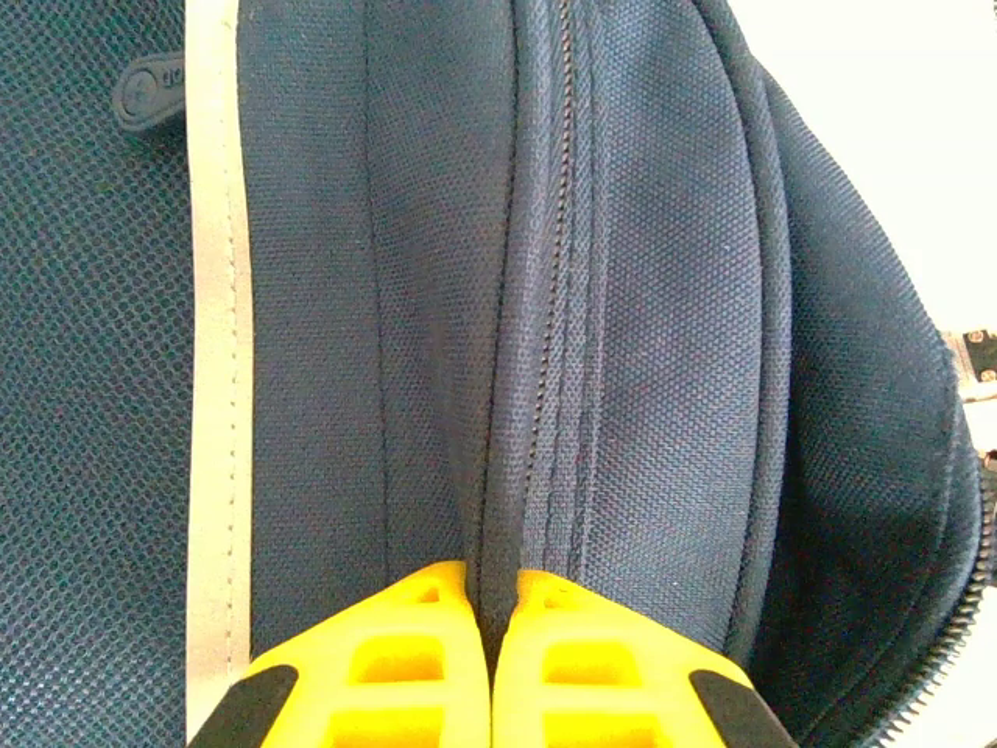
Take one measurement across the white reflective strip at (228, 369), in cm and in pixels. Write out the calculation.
Real size ≈ 1.0 cm
Opposite edges: (196, 369), (252, 369)
Size in pixels = 252 − 196 = 56 px
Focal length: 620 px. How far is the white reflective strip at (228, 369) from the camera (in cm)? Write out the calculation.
Depth = focal length × real size ÷ size in pixels = 620 × 1.0 ÷ 56 = 11.1 cm
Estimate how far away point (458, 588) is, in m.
0.084
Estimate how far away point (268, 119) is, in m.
0.115
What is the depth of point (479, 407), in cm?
8.3
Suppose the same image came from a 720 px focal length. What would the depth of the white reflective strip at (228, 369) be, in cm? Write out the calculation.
Depth = focal length × real size ÷ size in pixels = 720 × 1.0 ÷ 56 = 12.9 cm
